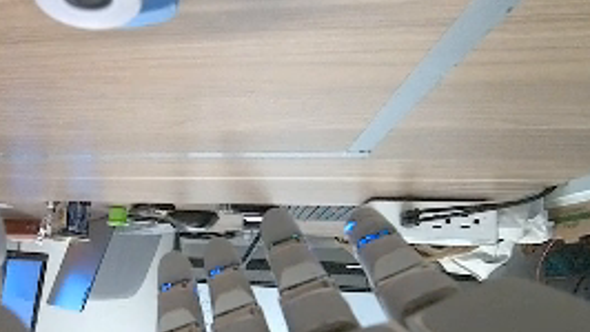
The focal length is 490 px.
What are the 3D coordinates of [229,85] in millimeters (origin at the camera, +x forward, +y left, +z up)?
(306, 41, 44)

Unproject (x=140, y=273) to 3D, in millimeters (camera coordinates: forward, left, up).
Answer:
(1929, 626, -403)

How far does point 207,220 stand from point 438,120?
0.737m

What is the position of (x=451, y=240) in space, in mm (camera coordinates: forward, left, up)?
(699, -179, -90)

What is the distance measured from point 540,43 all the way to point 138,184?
0.418 m

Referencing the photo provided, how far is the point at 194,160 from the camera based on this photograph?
18.82 inches

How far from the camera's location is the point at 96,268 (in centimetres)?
104.4

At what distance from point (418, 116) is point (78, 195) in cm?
46.9

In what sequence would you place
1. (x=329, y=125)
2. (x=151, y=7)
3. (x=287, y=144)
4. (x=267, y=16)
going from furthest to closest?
(x=287, y=144), (x=329, y=125), (x=267, y=16), (x=151, y=7)

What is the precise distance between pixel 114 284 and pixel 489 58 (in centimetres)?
173.3

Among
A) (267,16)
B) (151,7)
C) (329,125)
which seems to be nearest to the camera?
(151,7)

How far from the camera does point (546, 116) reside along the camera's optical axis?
1.289 feet

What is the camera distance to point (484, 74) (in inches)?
12.57

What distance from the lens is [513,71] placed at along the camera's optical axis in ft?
1.047

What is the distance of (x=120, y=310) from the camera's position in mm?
2437

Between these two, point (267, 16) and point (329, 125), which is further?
point (329, 125)

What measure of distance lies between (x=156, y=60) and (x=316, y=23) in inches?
3.34

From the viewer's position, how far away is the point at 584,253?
7.445 ft

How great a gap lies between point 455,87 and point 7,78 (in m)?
0.264

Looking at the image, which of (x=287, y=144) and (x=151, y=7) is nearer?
(x=151, y=7)

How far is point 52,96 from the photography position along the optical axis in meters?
0.303

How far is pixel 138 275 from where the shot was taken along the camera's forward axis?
192.2 cm
